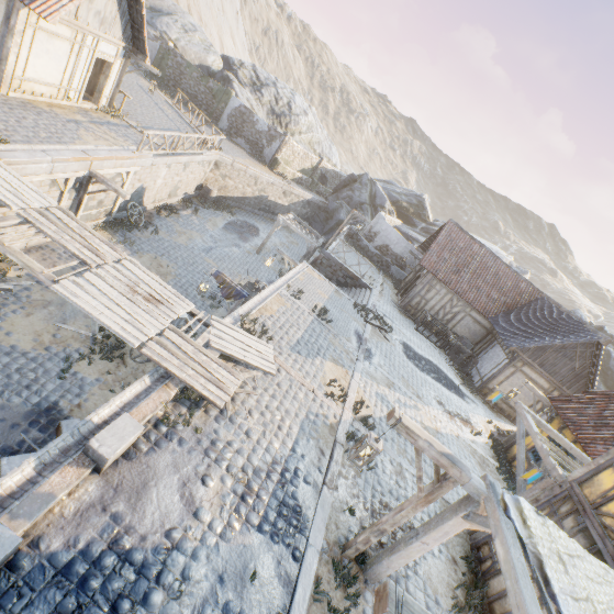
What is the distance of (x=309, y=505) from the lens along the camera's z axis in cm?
696

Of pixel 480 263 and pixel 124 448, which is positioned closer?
pixel 124 448

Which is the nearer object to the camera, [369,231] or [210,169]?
[210,169]

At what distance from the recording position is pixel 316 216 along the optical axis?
118 ft

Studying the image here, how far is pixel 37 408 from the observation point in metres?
8.41

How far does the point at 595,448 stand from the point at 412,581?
8345mm

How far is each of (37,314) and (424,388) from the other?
14239 mm

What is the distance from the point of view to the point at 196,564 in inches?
198

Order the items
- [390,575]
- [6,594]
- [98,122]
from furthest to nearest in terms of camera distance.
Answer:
[98,122]
[390,575]
[6,594]

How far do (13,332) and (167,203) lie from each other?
13333 millimetres

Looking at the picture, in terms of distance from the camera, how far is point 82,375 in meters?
9.74

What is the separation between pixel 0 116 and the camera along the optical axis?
10727 millimetres

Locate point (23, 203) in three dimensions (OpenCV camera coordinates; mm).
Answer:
(-6525, -2381, 8011)

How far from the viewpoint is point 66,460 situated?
16.1 feet

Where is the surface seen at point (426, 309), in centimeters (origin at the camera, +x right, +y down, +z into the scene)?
(750, 13, 2212)

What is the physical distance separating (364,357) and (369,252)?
16297mm

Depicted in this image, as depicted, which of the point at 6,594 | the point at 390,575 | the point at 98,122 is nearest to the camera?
the point at 6,594

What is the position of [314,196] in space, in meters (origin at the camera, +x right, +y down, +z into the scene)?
(0.78, -11.31, 35.73)

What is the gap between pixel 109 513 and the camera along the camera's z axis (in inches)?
190

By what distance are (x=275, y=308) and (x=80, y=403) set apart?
627 centimetres

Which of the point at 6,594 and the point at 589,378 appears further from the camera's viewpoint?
the point at 589,378

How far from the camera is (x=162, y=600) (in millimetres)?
4488

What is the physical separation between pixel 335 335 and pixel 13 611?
11.0 m
